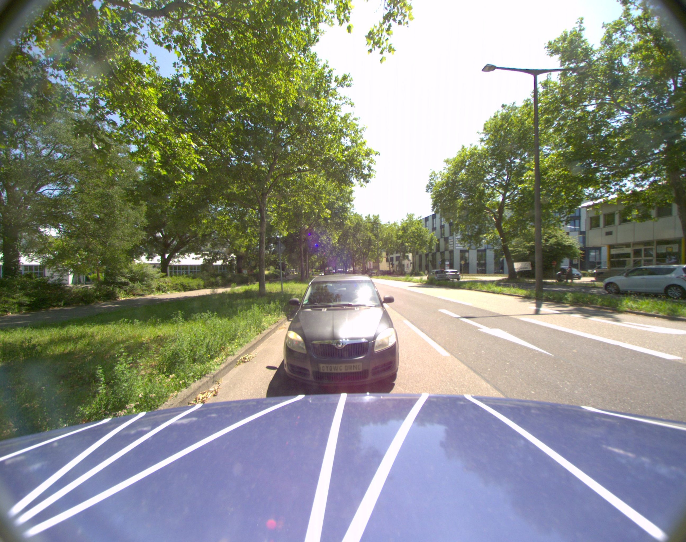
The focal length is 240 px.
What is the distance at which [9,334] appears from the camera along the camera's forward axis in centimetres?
583

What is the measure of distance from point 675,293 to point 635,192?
8.18 metres

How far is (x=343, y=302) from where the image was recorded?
19.2ft

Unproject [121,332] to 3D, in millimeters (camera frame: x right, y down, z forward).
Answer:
(-5088, 1344, 5504)

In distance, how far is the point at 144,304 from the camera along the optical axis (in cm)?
1203

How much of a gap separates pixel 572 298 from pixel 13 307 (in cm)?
2117

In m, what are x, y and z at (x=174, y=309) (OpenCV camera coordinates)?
(-6.96, 1.45, 9.88)

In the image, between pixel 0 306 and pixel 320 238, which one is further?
pixel 320 238

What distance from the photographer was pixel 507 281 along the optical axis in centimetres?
2571

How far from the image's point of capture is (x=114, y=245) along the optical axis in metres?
12.5

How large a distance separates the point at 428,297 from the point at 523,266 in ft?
98.7

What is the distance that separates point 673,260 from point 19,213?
45.1 m

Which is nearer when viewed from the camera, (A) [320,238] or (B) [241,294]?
(B) [241,294]

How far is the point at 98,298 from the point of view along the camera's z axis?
39.6 ft

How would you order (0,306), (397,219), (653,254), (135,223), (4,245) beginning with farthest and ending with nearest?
1. (397,219)
2. (653,254)
3. (135,223)
4. (4,245)
5. (0,306)

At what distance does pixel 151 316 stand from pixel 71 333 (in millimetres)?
2201

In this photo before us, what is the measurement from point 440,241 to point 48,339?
7199 centimetres

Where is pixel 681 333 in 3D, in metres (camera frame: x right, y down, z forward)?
(8.09, 1.44, 5.78)

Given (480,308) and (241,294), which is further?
(241,294)

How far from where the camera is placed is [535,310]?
9.01 metres

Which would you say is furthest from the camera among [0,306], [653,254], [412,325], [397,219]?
[397,219]

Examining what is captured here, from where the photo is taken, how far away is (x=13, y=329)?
7.13 metres

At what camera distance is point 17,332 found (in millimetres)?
6655
